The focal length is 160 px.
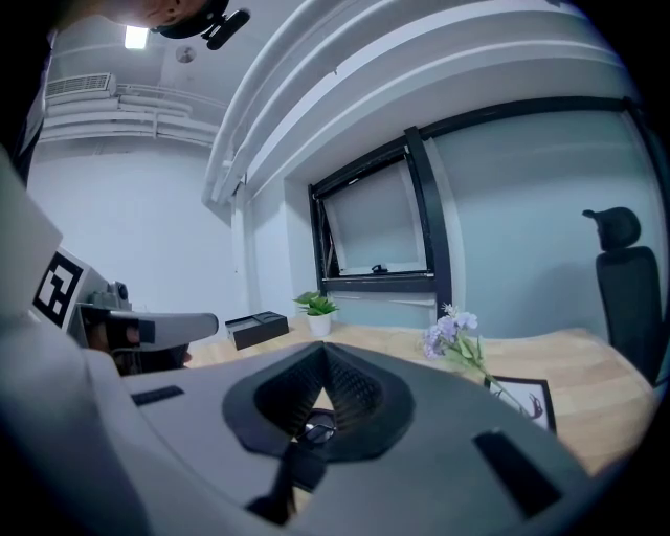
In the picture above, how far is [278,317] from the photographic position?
2.333 ft

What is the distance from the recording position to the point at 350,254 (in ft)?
4.38

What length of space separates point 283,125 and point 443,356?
1.53 m

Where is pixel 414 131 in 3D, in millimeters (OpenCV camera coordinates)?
(493, -789, 695)

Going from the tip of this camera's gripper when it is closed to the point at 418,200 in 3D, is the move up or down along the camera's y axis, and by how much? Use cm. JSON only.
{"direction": "up", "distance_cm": 41.9}

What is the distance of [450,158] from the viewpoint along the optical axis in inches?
25.87

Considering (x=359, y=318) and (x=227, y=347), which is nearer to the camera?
(x=227, y=347)

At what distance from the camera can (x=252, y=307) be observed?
152.8 cm

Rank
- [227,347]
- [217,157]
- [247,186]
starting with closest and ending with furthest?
[227,347] → [217,157] → [247,186]

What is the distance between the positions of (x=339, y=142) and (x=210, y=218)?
162.7 cm

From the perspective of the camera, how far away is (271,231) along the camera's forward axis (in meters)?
1.33

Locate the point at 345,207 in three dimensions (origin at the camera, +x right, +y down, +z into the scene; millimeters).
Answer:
(133, -486, 1279)

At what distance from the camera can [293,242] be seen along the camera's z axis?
1.19 m

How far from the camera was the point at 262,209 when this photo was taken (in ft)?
4.80

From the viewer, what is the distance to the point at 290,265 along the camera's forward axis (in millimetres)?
1148

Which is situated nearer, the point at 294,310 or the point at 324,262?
the point at 294,310

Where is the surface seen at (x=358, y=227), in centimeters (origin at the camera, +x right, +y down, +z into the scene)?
(22.8, -30.4, 123.4)

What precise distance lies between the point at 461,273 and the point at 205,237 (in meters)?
2.28

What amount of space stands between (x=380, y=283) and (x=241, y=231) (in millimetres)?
1404

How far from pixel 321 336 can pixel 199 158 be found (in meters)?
2.45

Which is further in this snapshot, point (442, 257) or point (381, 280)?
point (381, 280)

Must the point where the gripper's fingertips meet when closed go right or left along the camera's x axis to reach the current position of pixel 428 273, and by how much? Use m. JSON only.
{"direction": "right", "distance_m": 0.539}

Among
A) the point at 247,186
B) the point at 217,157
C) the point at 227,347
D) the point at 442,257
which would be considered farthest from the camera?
the point at 247,186

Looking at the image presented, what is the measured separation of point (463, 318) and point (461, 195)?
0.74 meters

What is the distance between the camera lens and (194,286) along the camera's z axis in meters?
1.37

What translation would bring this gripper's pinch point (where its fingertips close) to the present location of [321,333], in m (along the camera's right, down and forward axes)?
(-0.028, 0.237, 0.534)

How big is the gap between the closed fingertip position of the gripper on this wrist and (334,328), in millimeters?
672
